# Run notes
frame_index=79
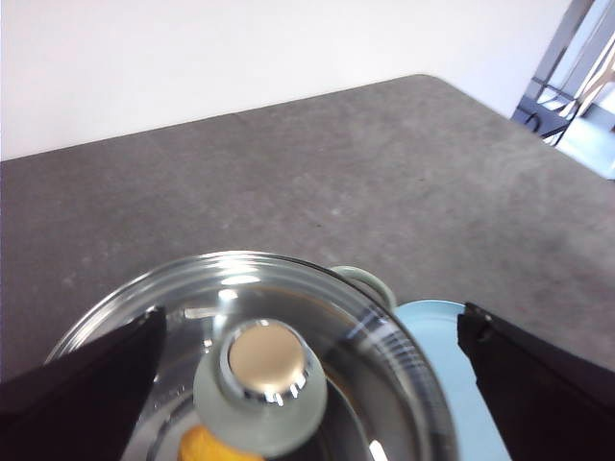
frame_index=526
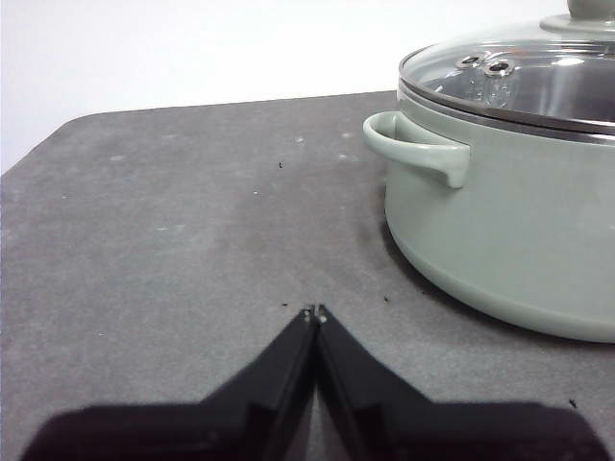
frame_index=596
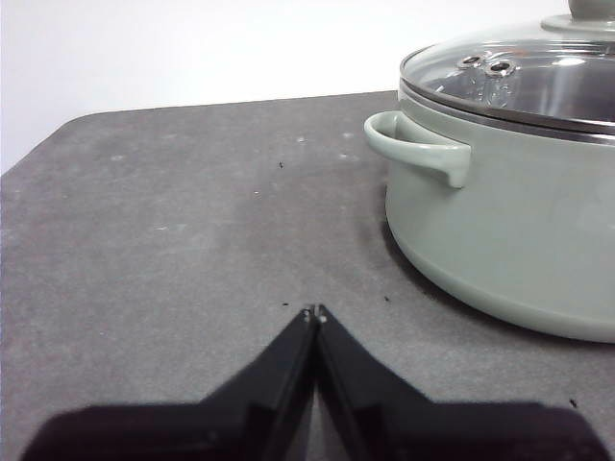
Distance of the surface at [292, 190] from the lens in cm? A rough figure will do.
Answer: The depth of the surface at [292, 190] is 45 cm.
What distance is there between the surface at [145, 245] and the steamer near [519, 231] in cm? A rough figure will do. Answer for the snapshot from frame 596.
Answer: From the surface at [145, 245] to the steamer near [519, 231] it is 30 cm.
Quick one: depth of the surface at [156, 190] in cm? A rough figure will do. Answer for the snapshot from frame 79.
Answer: Looking through the camera, the surface at [156, 190] is about 57 cm away.
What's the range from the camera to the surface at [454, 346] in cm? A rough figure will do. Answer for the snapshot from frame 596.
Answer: The surface at [454, 346] sits 27 cm from the camera.
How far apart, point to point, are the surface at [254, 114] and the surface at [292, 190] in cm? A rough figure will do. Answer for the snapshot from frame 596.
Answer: The surface at [254, 114] and the surface at [292, 190] are 28 cm apart.
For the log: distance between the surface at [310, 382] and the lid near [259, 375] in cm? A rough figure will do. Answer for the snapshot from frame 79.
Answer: The actual distance between the surface at [310, 382] and the lid near [259, 375] is close to 3 cm.
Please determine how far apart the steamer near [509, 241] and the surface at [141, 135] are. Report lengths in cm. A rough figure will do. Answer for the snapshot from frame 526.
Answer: Between the steamer near [509, 241] and the surface at [141, 135], the distance is 55 cm.
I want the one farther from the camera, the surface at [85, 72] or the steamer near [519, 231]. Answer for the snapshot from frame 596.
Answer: Of the surface at [85, 72] and the steamer near [519, 231], the one with the larger depth is the surface at [85, 72].
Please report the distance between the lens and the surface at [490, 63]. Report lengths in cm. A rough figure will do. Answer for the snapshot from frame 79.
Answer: The distance between the lens and the surface at [490, 63] is 120 cm.
